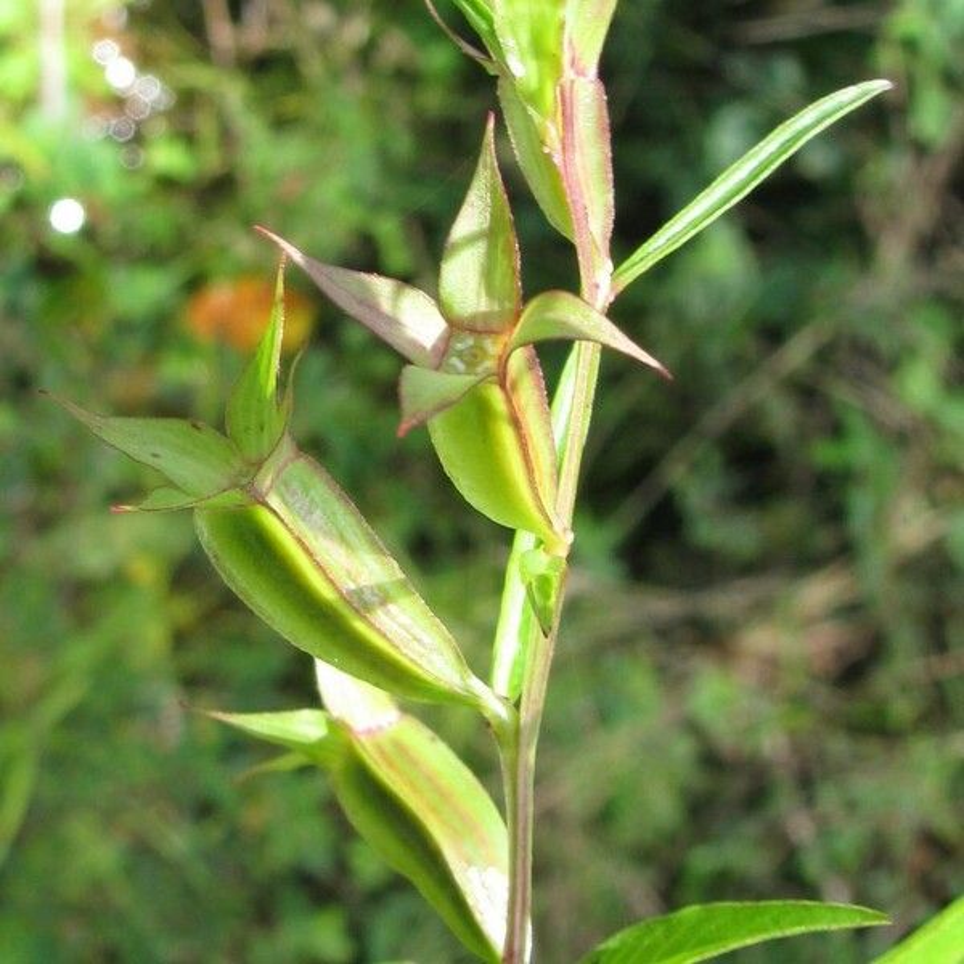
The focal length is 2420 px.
Operator: Given 90 millimetres, is the green seed capsule at [477, 357] nearer the camera than that?
Robot: nope
Operator: quick q: the green leaf at [513, 587] under 67 millimetres from the cam?
Robot: nope
Operator: What's the z-distance of the narrow leaf at [746, 177] from the camera in mm? Just the number.
Robot: 123
Operator: Compute the depth of the blurred leaf at [725, 929] in camera coordinates. Answer in mm. Just the number.
Robot: 118
Operator: How far away from the viewer does the ribbed seed capsule at [298, 539] sit in mm? Just the number.
Robot: 115
Operator: Work out how far the vertical stem at [545, 649] is from the camera's viewpoint. Answer in mm. Just the number.
Robot: 118
